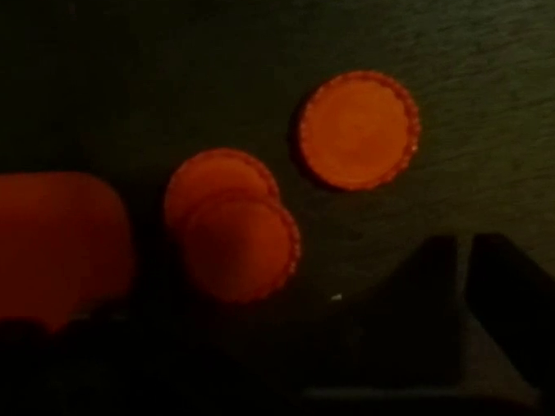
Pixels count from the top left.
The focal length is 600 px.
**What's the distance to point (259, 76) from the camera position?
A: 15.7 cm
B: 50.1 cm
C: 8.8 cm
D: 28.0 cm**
A: 15.7 cm

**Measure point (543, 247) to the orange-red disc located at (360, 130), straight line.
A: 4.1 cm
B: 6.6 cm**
B: 6.6 cm

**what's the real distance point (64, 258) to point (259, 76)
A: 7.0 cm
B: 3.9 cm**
A: 7.0 cm

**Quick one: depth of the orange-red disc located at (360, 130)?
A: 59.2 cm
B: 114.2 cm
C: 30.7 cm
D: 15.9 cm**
D: 15.9 cm

